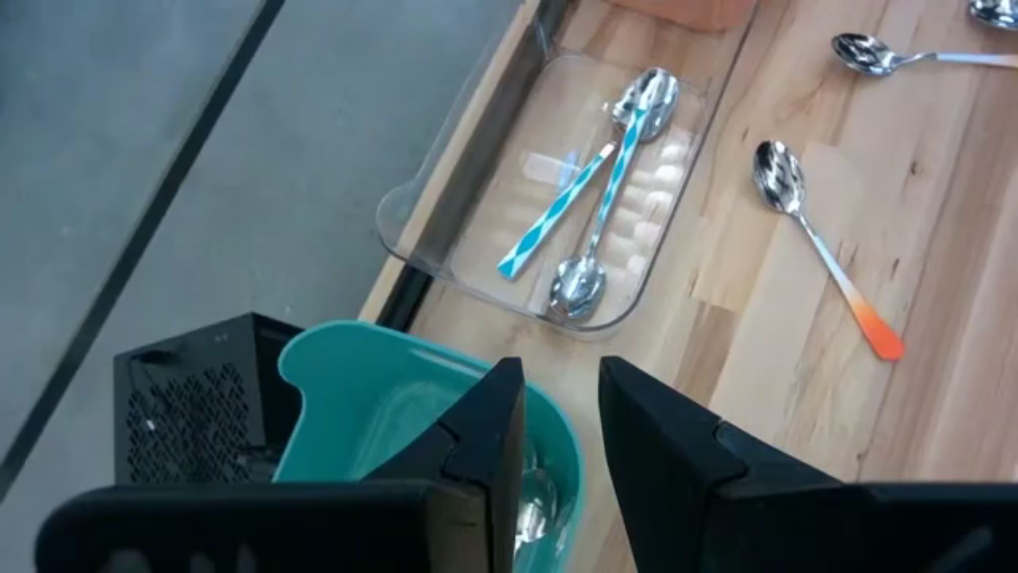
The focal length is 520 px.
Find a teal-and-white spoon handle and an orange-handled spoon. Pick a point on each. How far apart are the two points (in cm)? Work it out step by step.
Teal-and-white spoon handle: at (514, 261), depth ~ 39.8 cm
Orange-handled spoon: at (780, 180), depth ~ 36.5 cm
Gap across the image ~ 19.7 cm
Depth gap = 39.8 - 36.5 = 3.3 cm
Distance = sqrt(gap across the image**2 + depth gap**2) = sqrt(19.7**2 + 3.3**2) = 20.0 cm
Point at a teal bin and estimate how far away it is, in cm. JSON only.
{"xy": [379, 381], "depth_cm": 37.0}
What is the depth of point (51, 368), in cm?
146.4
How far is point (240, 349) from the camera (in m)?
0.734
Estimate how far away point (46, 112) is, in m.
1.745
